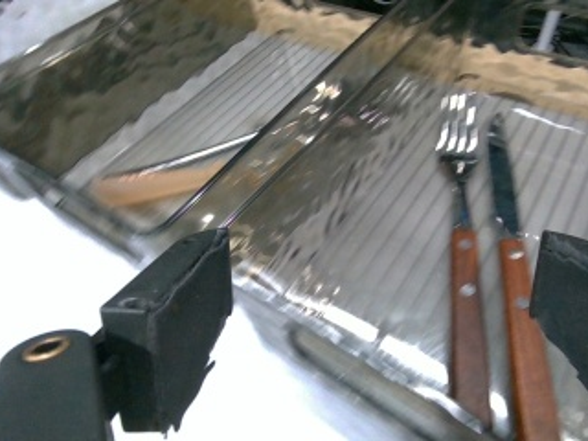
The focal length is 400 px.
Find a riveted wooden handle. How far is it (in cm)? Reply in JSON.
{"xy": [469, 383], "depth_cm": 16.5}
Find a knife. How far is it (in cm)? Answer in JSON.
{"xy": [530, 368], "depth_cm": 16.7}
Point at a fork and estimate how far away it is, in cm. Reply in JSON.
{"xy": [460, 136], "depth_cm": 27.2}
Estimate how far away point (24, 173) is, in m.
0.19
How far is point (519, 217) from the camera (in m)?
0.23
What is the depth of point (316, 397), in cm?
17.8
